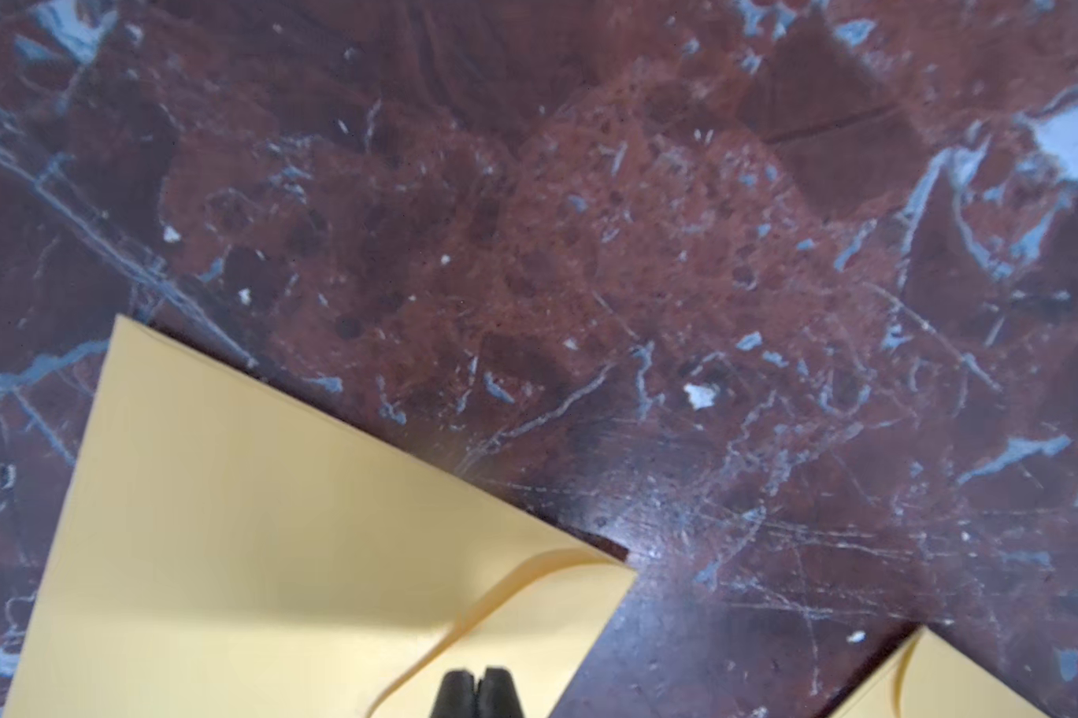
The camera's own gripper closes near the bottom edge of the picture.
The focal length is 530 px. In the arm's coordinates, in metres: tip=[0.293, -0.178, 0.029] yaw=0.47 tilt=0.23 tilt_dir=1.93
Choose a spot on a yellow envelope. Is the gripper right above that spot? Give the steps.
Yellow envelope: at (278, 575)
Where the gripper would land: (475, 630)
Gap right in the image ~ -0.040 m
Gap up in the image ~ 0.012 m
Image right, in the arm's axes = (cos(yaw), sin(yaw)) = (cos(0.47), sin(0.47)) = (0.892, 0.453)
Image up, in the arm's axes = (-sin(yaw), cos(yaw)) = (-0.453, 0.892)
Move = gap right * image right + gap up * image up = -0.040 * (0.892, 0.453) + 0.012 * (-0.453, 0.892) = (-0.041, -0.007) m
New position = tip + move = (0.293, -0.178) + (-0.041, -0.007) = (0.252, -0.185) m
Distance to move = sqrt((-0.041)**2 + (-0.007)**2) = 0.042 m
Lined up (within 0.02 m)? 0.042 >= 0.02, so no
